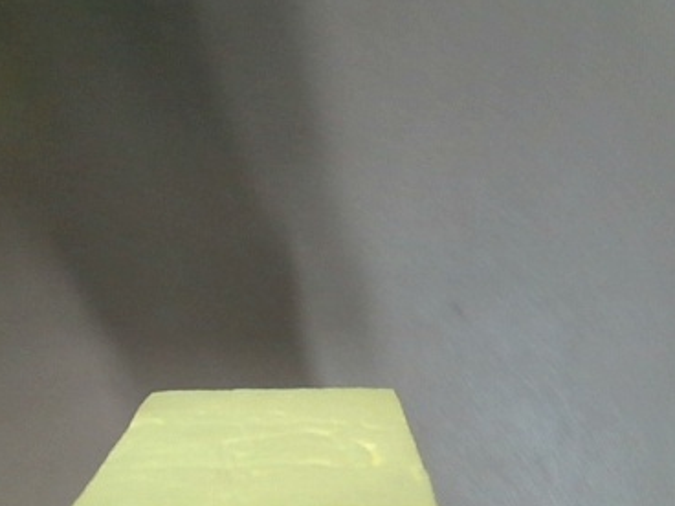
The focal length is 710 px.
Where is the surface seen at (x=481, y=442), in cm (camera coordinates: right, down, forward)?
(5.2, 6.9, 25.4)

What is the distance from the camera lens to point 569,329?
25.0 centimetres

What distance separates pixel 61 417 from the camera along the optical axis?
9.97 inches

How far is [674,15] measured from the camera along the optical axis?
240 mm

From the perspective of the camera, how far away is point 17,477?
256mm

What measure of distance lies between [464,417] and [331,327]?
58mm

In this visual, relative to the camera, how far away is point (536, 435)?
25.4cm

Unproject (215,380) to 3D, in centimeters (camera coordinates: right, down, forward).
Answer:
(-4.4, 4.6, 25.2)

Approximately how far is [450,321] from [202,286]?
0.288 feet

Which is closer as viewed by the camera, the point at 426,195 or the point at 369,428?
the point at 369,428

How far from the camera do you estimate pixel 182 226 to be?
24.7 cm

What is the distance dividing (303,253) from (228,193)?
0.109ft

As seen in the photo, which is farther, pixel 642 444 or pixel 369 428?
pixel 642 444

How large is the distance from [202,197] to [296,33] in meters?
0.063

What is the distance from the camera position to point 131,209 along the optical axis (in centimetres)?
24.6

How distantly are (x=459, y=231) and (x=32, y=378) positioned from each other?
0.162 meters

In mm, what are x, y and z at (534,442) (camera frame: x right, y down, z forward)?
(71, 68, 254)

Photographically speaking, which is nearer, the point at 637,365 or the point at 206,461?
the point at 206,461

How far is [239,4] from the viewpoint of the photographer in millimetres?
240

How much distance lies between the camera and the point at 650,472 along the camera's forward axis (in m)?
0.255

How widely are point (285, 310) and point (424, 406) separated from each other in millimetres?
60
